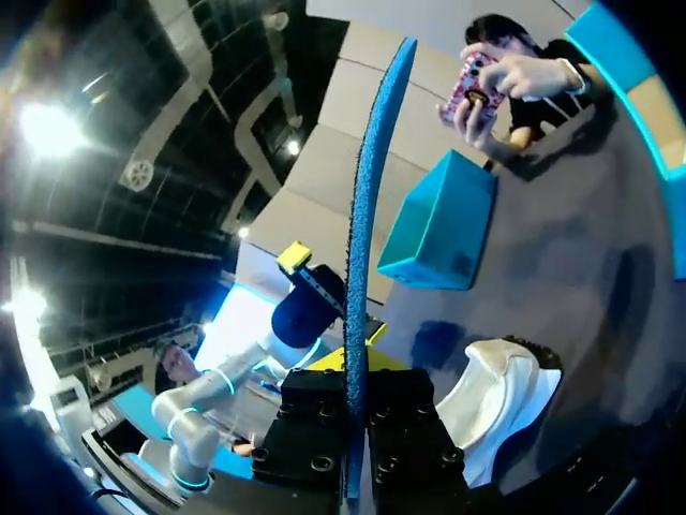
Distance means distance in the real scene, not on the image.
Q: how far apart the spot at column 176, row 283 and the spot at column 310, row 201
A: approx. 433.9 centimeters
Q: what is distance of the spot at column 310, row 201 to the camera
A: approx. 218.4 centimeters
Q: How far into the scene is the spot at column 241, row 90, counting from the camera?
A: approx. 284.0 centimeters
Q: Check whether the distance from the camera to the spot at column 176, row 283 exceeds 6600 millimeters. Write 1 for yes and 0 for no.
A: 0
